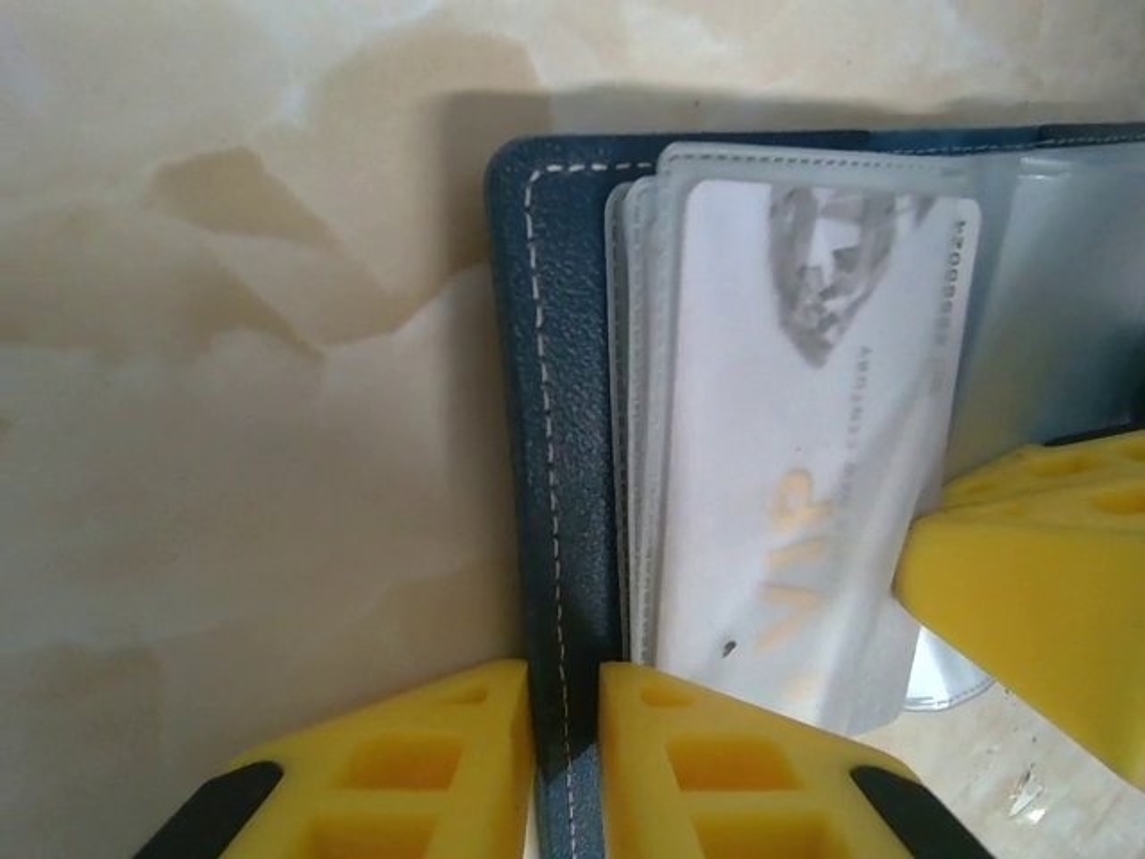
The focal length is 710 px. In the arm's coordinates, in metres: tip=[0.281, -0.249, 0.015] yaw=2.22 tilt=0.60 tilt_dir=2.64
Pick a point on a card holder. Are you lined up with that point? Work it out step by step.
Card holder: pixel (539, 358)
Going straight down, the gripper lands at: (566, 692)
Gap right in the image ≈ -0.008 m
Gap up in the image ≈ 0.046 m
Image right, in the arm's axes = (cos(yaw), sin(yaw)) = (cos(2.22), sin(2.22)) = (-0.605, 0.797)
Image up, in the arm's axes = (-sin(yaw), cos(yaw)) = (-0.797, -0.605)
Move = gap right × image right + gap up × image up = -0.008 × (-0.605, 0.797) + 0.046 × (-0.797, -0.605) = (-0.032, -0.034) m
Target = tip + move = (0.281, -0.249) + (-0.032, -0.034) = (0.249, -0.283) m
Length of the move = √((-0.032)² + (-0.034)²) = 0.047 m
Lined up (within 0.02 m)? 0.047 ≥ 0.02, so no
